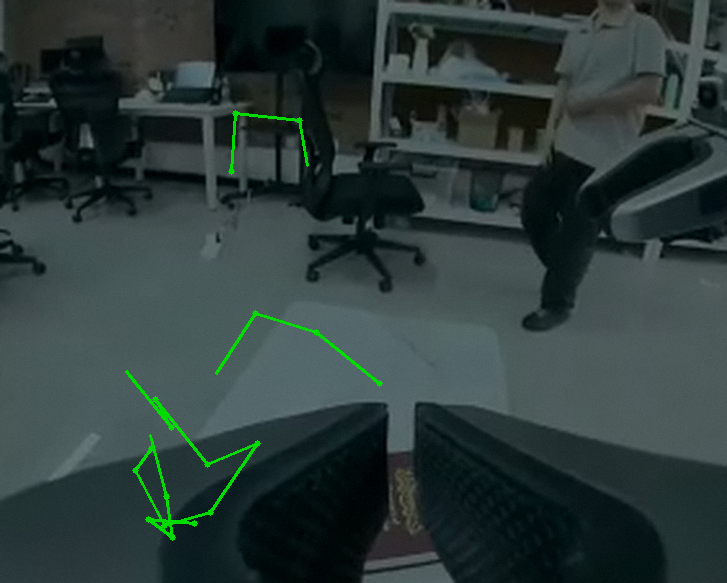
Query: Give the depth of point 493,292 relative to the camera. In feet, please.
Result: Its depth is about 6.6 feet.
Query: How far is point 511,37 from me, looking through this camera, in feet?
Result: Point 511,37 sits about 7.8 feet away.
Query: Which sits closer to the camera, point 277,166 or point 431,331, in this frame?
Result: Point 431,331 is closest.
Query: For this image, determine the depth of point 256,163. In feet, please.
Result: Close to 10.8 feet.
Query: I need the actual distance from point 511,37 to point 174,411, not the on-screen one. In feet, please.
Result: 10.0 feet
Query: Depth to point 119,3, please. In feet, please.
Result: 9.5 feet, roughly.
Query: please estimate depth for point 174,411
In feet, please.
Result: 4.2 feet from the camera.
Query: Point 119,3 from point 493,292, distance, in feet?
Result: About 13.9 feet apart.
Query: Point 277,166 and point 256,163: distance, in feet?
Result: It's about 1.1 feet.
